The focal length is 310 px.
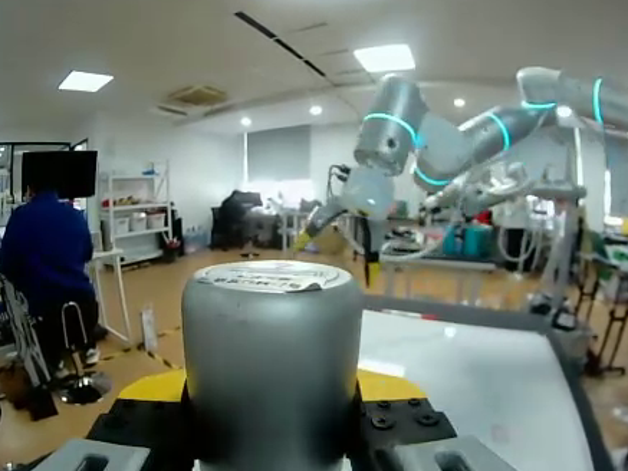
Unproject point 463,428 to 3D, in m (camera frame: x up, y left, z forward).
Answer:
(-0.265, -0.219, 0.326)

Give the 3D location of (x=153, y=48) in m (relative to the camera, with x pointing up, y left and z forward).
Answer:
(1.911, 1.540, 2.306)

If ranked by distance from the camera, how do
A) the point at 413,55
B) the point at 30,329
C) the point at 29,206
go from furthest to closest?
the point at 413,55 > the point at 30,329 > the point at 29,206

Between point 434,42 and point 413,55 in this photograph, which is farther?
point 413,55

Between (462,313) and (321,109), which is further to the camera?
(321,109)

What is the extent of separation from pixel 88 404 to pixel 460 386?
1760 millimetres

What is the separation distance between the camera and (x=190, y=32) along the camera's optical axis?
2.172 meters

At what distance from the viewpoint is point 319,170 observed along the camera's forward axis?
5.397 meters

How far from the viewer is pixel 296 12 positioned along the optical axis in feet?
6.724

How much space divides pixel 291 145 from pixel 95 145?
3444mm

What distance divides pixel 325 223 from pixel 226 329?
471 mm

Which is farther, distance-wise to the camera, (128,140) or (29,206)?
(128,140)

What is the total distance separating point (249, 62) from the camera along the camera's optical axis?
9.879 feet

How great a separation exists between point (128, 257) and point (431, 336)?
15.514ft

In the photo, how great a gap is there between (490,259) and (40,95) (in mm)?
5032

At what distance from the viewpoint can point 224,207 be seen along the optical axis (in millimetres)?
5576

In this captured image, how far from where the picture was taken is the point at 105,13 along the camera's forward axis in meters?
1.510

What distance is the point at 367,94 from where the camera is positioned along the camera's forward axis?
156.78 inches

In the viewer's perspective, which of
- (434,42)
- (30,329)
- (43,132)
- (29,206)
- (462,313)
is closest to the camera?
(462,313)

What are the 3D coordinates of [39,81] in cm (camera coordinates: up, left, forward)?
(188.7, 312.8, 210.3)

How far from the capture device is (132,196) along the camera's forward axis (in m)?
4.245

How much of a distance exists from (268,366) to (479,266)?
64.75 inches

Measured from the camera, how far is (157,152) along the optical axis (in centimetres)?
456.9
